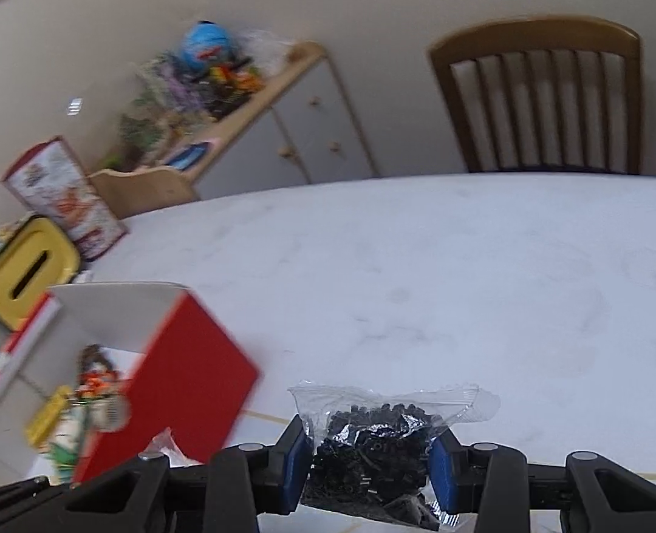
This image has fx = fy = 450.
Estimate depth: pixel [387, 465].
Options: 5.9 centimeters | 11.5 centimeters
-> 11.5 centimeters
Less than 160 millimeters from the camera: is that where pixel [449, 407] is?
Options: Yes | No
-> Yes
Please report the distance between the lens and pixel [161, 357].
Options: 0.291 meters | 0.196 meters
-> 0.291 meters
